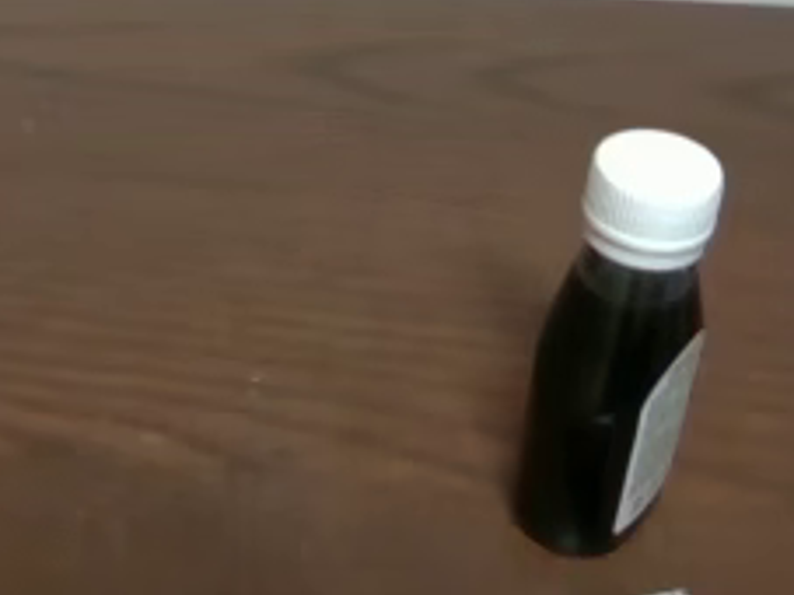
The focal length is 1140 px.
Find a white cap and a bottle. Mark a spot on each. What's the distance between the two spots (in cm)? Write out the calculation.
White cap: pixel (655, 176), depth: about 25.6 cm
Bottle: pixel (624, 334), depth: about 26.8 cm
Offset across the image: about 3.8 cm
Depth offset = 26.8 - 25.6 = 1.2 cm
Straight-line distance = sqrt(offset across the image^2 + depth offset^2) = sqrt(3.8^2 + 1.2^2) = 4.0 cm
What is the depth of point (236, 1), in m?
0.599
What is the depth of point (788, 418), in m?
0.346
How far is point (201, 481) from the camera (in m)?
0.322
